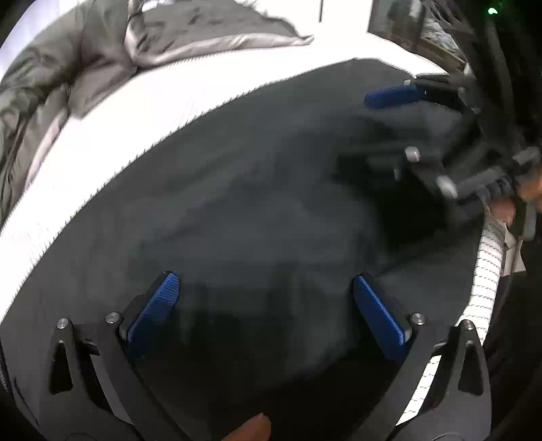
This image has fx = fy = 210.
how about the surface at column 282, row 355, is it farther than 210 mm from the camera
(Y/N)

N

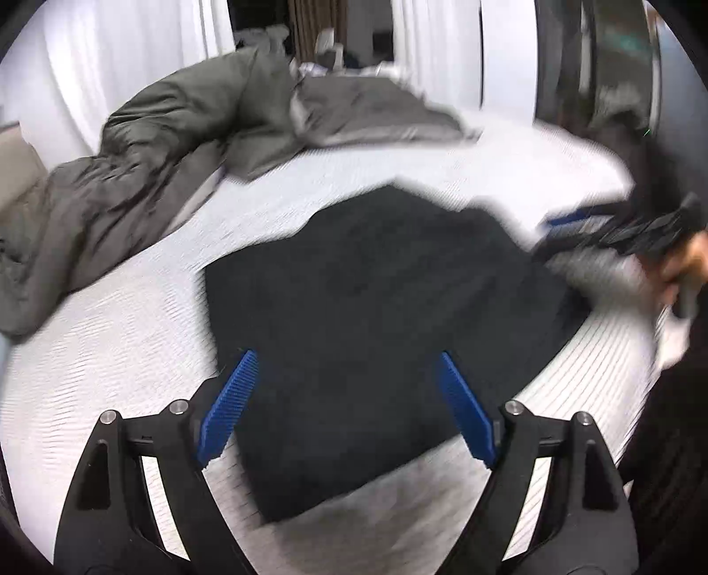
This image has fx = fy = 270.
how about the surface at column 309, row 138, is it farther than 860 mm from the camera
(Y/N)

N

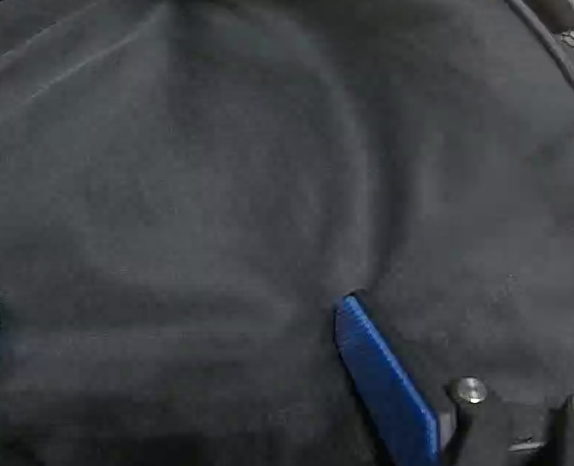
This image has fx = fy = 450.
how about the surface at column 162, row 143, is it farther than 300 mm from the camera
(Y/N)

N

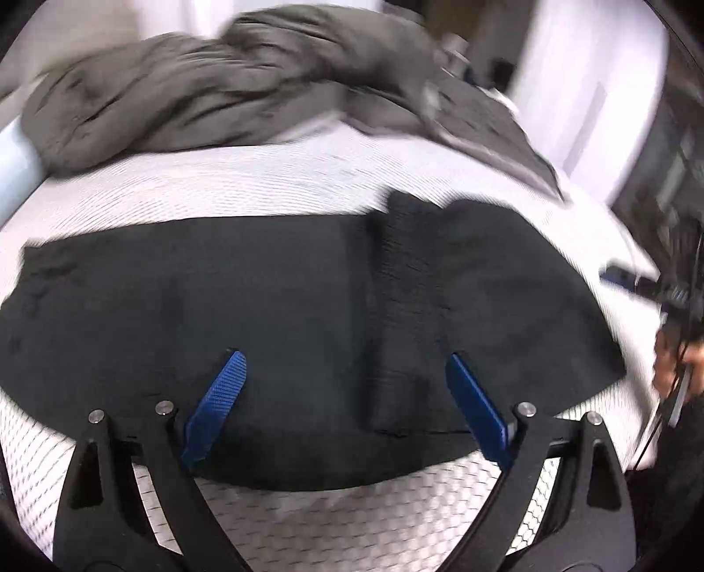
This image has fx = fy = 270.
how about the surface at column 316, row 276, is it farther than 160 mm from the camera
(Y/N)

Y

